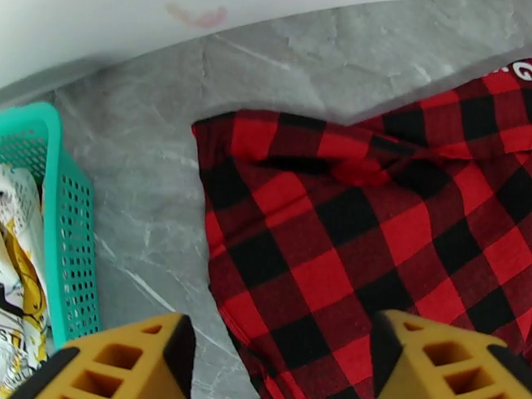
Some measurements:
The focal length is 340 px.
Operator: In photo terms, if a rope tied to the plaid cloth seen at <451, 208> is pulled leftwards, does the plaid cloth seen at <451, 208> move toward the centre or away from the centre?
Robot: Toward the centre
Operator: If a crop mistakenly cut the part of the white print garment seen at <14, 300> out of the photo, which half was removed, left or right?
Robot: Left
